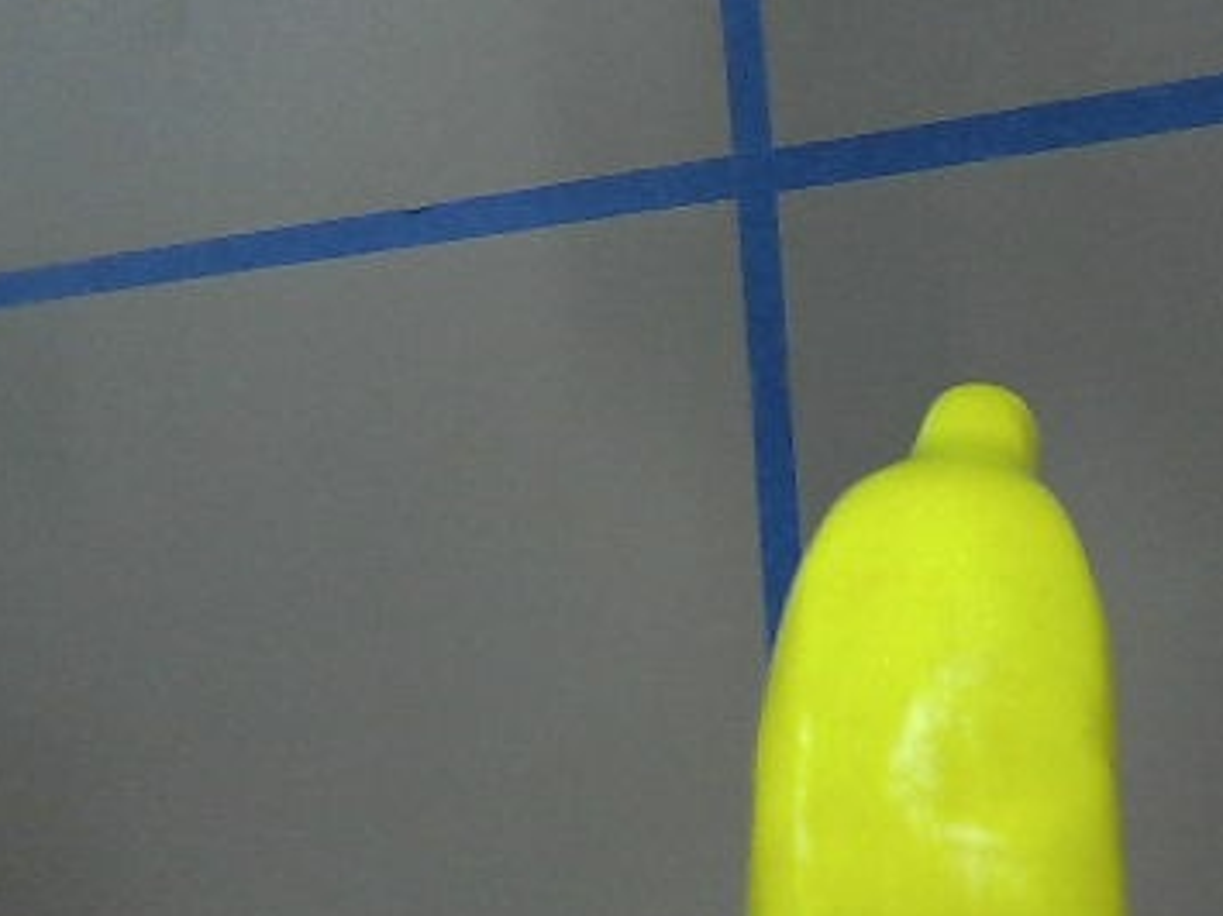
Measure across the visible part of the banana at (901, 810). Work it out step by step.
Actual size ≈ 3.2 cm
Edge pixels: (756, 810), (1117, 810)
Size in pixels = 1117 − 756 = 361 px
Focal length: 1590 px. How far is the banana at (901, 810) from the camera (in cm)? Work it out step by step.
Distance from the camera = focal length × actual size ÷ size in pixels = 1590 × 3.2 ÷ 361 = 14.1 cm
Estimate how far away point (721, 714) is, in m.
0.360
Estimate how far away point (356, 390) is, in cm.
40.6
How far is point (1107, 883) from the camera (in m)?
0.137
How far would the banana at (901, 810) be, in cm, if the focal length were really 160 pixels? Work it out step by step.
Distance from the camera = focal length × actual size ÷ size in pixels = 160 × 3.2 ÷ 361 = 1.4 cm
